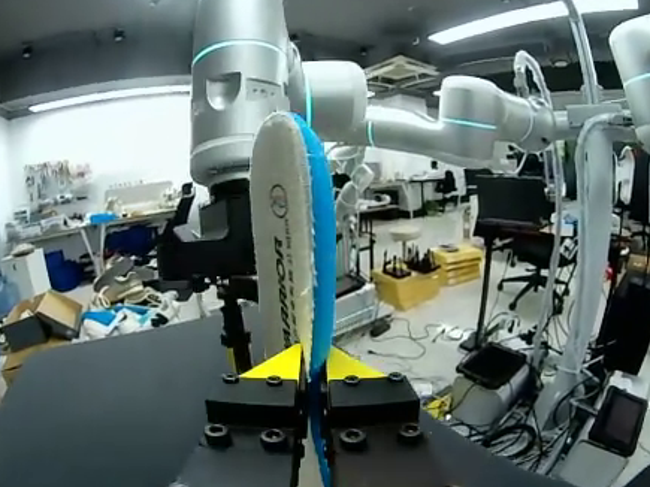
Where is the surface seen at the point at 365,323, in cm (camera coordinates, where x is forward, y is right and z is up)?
(205.4, 27.0, -53.4)

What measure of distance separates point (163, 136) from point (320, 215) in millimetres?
4888

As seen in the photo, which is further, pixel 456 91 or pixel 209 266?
pixel 456 91

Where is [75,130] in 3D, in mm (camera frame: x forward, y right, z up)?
(3300, -3604, 1605)

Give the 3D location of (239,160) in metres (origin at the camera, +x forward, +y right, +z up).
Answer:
(0.235, -0.066, 0.065)

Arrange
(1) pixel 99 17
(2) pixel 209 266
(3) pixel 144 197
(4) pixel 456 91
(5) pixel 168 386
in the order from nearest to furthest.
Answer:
(2) pixel 209 266 < (5) pixel 168 386 < (4) pixel 456 91 < (1) pixel 99 17 < (3) pixel 144 197

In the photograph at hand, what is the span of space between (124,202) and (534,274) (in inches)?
193.96

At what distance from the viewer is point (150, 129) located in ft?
12.916

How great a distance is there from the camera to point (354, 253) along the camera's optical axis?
225.4 centimetres

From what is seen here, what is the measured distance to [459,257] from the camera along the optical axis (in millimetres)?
2682

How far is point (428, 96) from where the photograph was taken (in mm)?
5930

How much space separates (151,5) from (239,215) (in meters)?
4.013

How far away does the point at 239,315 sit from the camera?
11.93 inches

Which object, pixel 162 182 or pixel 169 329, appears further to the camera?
pixel 162 182

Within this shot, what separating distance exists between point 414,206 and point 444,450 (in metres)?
5.925

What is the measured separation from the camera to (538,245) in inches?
76.05

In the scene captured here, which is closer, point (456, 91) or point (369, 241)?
point (456, 91)

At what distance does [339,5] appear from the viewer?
3.324 m

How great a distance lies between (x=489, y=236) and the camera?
5.070 feet

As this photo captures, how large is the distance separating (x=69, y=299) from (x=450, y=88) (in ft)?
5.863

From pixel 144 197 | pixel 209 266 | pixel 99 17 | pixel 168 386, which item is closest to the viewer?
pixel 209 266

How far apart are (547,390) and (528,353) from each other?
0.190 meters

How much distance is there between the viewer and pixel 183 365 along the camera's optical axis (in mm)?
511
